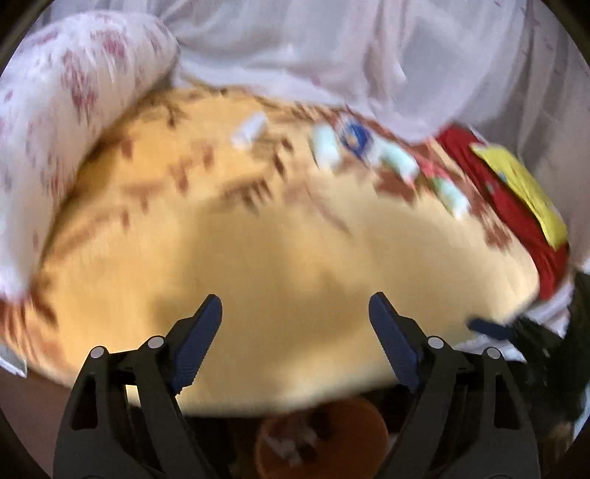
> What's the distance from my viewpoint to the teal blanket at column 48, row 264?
Can't see any teal blanket.
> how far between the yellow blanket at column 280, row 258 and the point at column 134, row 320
130 millimeters.
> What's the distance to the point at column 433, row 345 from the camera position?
68 millimeters.
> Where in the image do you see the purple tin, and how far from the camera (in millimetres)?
Not in the image.
